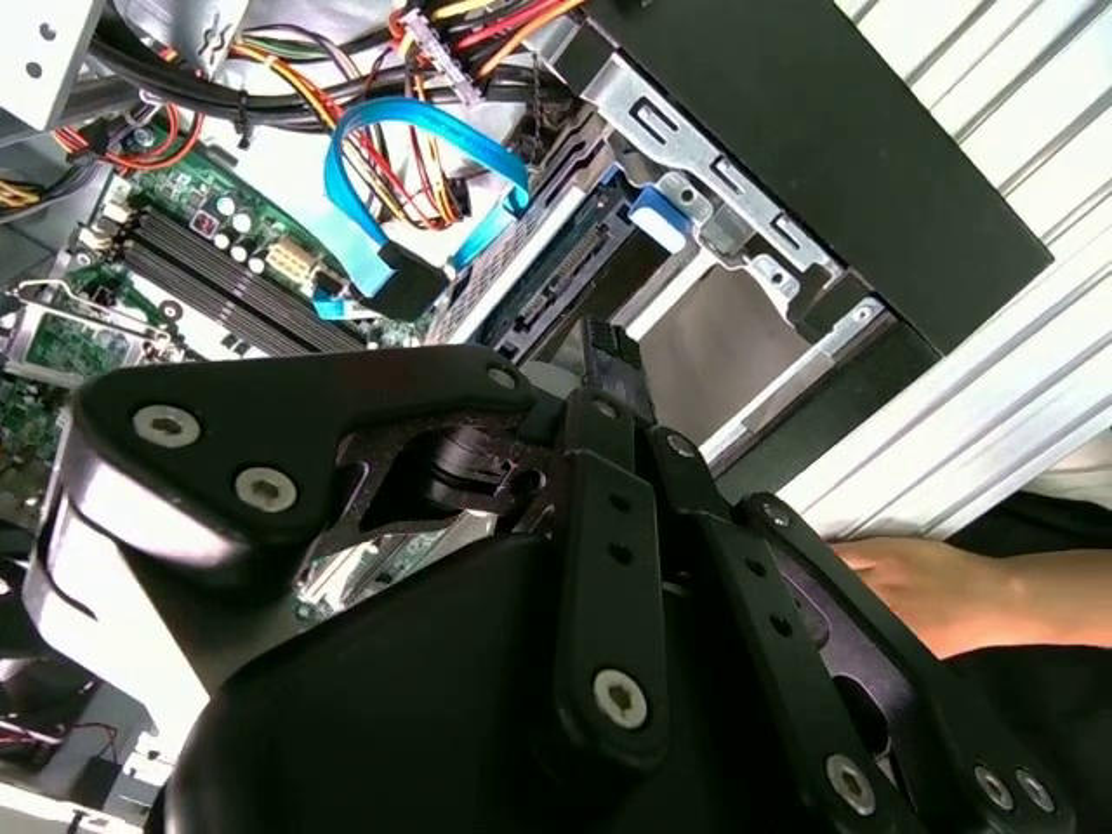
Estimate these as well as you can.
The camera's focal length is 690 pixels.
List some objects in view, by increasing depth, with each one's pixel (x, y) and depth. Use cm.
1. blue flat cable: [464, 138]; 21.2 cm
2. black cable: [509, 84]; 24.5 cm
3. black cable: [513, 94]; 24.6 cm
4. green motherboard: [204, 191]; 31.6 cm
5. green motherboard: [30, 412]; 38.0 cm

